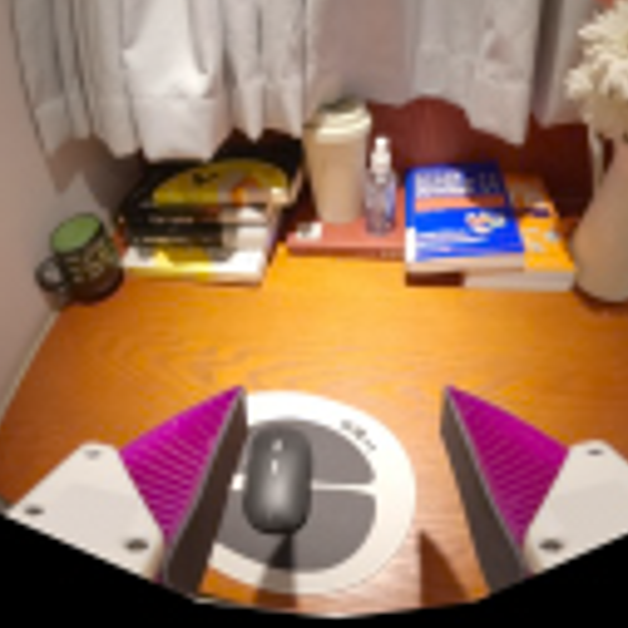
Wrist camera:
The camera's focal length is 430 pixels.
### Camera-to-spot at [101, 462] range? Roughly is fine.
~10 centimeters

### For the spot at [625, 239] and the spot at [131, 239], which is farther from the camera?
the spot at [131, 239]

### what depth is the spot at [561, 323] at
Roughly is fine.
~47 centimeters

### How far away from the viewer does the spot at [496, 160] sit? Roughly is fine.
~60 centimeters

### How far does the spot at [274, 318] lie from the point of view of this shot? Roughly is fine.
~53 centimeters

